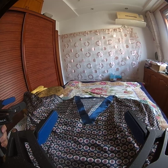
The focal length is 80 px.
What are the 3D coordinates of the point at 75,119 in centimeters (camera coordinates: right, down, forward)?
(-3.7, 14.7, 31.5)

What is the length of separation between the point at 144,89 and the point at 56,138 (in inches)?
53.85

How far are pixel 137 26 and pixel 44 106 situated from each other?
254.2cm

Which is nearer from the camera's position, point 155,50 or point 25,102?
point 25,102

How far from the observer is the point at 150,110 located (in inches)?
10.61

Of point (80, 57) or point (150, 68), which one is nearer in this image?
point (150, 68)

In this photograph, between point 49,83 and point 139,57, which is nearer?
point 49,83

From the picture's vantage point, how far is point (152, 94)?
1271 mm

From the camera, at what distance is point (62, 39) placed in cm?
214.8

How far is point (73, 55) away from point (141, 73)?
1973 mm

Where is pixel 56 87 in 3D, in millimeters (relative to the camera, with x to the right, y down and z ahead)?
(-195, 21, 545)

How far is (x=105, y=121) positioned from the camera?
0.926ft

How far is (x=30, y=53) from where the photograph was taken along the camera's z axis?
0.826m

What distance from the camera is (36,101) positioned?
1.169 feet

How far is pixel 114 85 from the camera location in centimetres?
133.7

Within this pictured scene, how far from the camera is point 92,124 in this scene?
0.278 m

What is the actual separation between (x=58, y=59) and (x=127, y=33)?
182.2 centimetres
